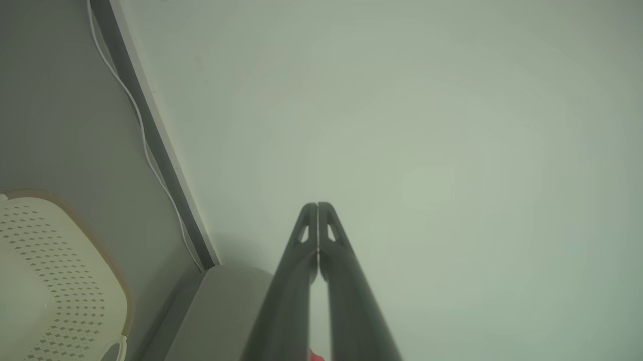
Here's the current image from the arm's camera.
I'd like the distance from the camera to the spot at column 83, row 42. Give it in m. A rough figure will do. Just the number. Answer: 0.49
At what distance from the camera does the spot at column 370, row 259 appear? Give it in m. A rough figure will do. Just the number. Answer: 0.90
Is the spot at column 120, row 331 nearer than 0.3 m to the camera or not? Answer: No.
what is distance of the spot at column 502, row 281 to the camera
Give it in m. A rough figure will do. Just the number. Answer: 0.92
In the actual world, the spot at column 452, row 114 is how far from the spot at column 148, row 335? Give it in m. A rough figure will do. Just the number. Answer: 1.01
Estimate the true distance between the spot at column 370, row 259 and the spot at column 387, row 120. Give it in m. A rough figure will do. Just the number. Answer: 0.51
